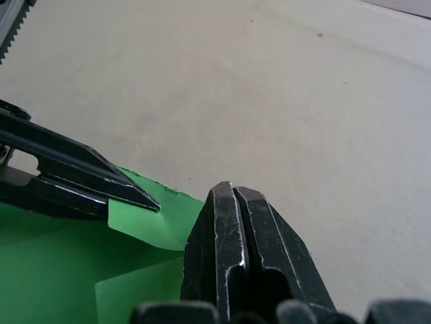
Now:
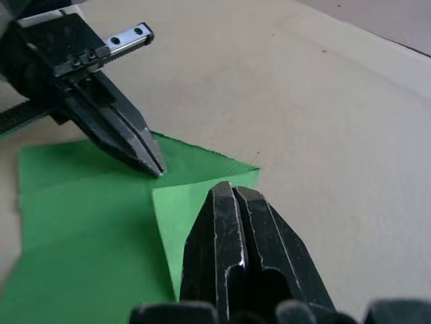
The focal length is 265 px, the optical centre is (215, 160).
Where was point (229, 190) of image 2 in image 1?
on the gripper
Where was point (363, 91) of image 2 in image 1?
[376, 81]
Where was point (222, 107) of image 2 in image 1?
[199, 129]
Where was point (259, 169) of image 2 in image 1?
hidden
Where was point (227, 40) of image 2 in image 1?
[197, 37]
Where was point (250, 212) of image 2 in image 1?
on the gripper
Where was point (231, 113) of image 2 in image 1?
[211, 136]
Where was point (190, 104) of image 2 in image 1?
[158, 131]
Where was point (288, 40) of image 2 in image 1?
[271, 28]
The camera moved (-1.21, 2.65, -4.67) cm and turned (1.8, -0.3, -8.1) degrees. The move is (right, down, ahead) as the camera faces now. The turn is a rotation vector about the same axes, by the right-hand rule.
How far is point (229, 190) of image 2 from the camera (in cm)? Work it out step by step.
In image 1: it moves with the camera, so can't triangulate
Estimated depth ≈ 8.3 cm
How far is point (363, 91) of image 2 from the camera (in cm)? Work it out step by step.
In image 1: (376, 81)
Lens distortion: small
Without the rotation = (376, 81) rotated by (-1.8, 0.3, 8.1) degrees = (386, 113)
Disparity in x = 386 − 363 = 23 px
Pixels from centre = 386 − 215 = 171 px
Depth = (focal length × move right − pixels from centre × move ahead) / disparity = (265 × (-1.21) − 171 × (-4.67)) / 23 = (-320.65 − (-798.57)) / 23 = 477.92 / 23 = 20.8 cm
